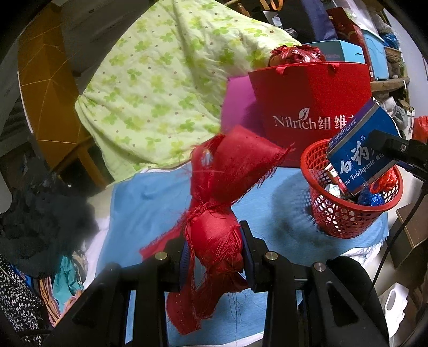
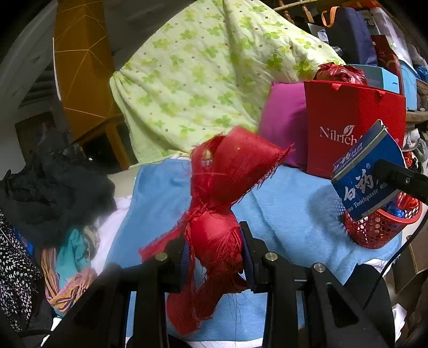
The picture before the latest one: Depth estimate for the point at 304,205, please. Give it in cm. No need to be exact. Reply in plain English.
The estimated depth of the point at 304,205 from the camera is 37 centimetres.
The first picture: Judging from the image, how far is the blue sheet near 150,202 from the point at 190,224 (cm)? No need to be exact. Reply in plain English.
distance from the blue sheet near 150,202 to the point at 190,224 is roughly 64 centimetres
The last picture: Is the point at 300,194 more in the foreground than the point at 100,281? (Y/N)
N
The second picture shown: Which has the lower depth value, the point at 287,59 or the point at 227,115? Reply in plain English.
Between the point at 287,59 and the point at 227,115, the lens is nearest to the point at 287,59.
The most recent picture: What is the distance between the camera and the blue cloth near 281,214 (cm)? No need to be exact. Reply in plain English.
The distance between the lens and the blue cloth near 281,214 is 42 centimetres.
